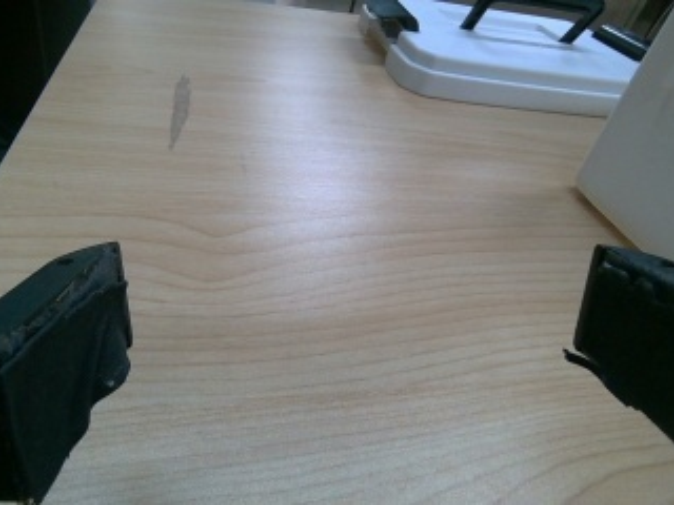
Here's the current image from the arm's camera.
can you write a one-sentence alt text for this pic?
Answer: two dark gripper fingers frame a mostly bare wood-grain table with white objects toward the upper right.
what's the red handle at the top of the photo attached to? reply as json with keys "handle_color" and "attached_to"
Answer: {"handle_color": "black, not red", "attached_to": "a flat white object with rounded corners"}
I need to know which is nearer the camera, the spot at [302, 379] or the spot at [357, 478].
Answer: the spot at [357, 478]
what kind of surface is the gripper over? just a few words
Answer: a light wood-grain tabletop
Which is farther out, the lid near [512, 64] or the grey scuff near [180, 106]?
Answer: the lid
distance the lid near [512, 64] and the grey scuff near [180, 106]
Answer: 30.5 centimeters
